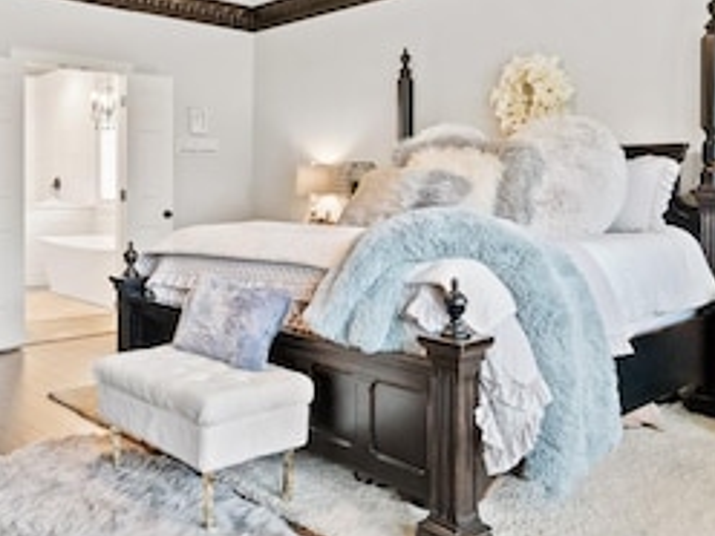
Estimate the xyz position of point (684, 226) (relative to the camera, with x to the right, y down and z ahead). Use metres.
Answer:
(1.69, -0.25, 4.15)

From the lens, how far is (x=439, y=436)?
2353 mm

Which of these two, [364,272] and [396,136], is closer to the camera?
[364,272]

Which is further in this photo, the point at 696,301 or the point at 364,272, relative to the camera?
the point at 696,301

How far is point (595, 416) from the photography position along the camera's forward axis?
2.66m

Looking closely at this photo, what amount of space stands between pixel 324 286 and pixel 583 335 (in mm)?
892

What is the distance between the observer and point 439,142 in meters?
4.37

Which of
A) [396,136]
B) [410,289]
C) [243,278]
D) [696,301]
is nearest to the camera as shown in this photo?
[410,289]

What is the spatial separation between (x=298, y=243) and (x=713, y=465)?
190cm

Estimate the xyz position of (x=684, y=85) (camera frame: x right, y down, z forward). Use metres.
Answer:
(1.75, -1.01, 4.20)

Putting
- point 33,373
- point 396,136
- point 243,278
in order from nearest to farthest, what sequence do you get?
point 243,278, point 33,373, point 396,136

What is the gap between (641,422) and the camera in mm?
3779

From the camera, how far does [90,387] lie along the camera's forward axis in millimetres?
4228

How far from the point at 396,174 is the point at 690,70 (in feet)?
5.82

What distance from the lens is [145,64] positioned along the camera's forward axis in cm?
592

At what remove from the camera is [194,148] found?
6372mm

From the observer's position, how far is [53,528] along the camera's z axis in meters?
2.46

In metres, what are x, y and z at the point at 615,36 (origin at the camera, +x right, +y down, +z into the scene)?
(1.47, -1.37, 4.42)

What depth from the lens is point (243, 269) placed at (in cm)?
314

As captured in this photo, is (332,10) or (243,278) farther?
(332,10)

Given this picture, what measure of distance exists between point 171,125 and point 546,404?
4.45m

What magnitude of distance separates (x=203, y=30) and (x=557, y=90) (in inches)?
126

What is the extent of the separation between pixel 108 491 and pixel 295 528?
28.2 inches
